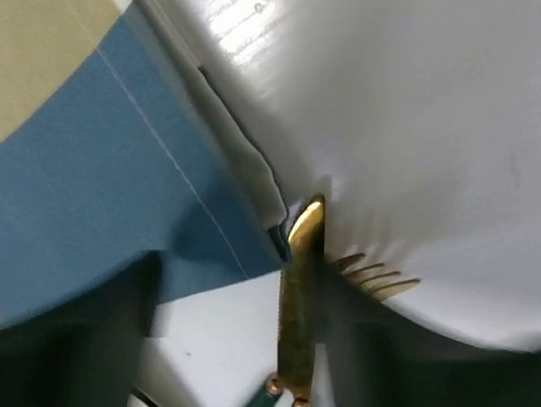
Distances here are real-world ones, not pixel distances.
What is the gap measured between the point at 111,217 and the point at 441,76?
12.1 cm

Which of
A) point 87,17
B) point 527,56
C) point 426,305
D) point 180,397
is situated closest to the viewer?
point 527,56

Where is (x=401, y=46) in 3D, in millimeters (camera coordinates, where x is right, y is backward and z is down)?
(33, -111, -40)

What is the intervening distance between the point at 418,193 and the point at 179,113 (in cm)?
7.6

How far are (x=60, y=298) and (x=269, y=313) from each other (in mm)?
102

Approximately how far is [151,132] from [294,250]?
2.39 inches

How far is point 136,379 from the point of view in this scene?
11.5cm

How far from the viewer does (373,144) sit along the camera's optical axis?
12.7 cm

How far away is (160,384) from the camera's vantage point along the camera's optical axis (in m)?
0.238

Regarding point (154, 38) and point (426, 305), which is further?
point (426, 305)

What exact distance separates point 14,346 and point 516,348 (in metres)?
0.156

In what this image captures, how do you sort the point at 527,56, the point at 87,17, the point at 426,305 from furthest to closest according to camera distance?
the point at 426,305, the point at 87,17, the point at 527,56

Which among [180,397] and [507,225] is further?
[180,397]

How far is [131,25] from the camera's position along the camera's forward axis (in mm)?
122

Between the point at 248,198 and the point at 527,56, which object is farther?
the point at 248,198

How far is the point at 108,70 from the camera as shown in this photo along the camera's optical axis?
0.426 ft

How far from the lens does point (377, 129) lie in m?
0.125

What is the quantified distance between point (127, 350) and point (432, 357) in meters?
0.075

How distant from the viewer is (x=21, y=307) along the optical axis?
0.216 metres

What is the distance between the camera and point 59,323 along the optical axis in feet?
0.272

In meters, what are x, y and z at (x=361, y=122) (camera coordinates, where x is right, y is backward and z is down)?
(0.026, -0.125, -0.023)

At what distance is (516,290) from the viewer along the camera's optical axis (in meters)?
0.140

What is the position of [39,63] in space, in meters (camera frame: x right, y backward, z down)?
(-0.077, -0.140, -0.047)
